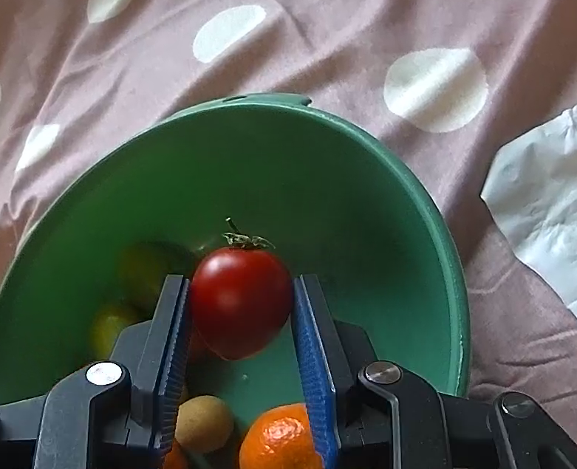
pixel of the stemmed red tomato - (x=242, y=300)
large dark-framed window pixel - Not in this picture
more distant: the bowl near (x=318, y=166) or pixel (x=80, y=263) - Pixel (x=80, y=263)
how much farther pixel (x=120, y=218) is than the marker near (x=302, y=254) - No marker visible
